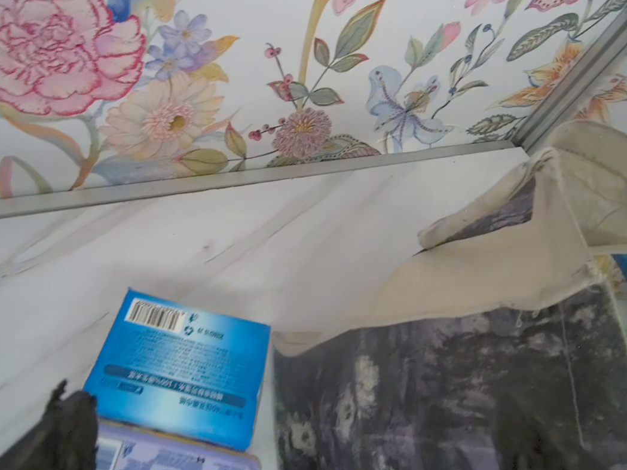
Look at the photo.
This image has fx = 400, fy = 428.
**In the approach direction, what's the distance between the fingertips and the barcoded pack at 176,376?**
16 centimeters.

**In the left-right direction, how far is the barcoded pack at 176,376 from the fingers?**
Left 9 centimeters.

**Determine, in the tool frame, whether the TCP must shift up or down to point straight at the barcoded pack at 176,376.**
Down.

